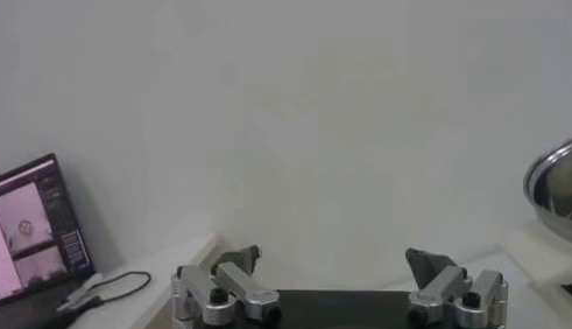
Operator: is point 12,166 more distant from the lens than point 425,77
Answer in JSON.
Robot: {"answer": true}
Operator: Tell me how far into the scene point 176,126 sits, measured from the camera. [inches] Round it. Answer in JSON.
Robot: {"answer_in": 29}
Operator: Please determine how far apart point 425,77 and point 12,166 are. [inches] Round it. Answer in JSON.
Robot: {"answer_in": 32}
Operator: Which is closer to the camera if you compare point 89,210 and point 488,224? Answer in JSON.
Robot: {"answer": "point 488,224"}
